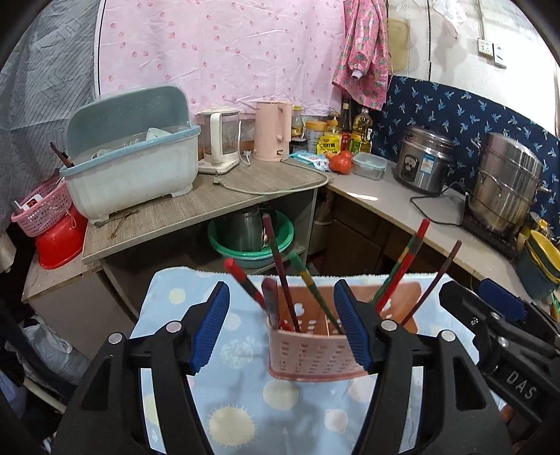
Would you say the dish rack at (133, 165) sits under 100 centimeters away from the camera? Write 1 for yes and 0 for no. 1
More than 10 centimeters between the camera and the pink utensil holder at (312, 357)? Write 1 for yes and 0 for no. 1
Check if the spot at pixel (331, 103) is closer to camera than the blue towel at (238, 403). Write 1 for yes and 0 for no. 0
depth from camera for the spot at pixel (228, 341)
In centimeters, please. Around 29.6 centimeters
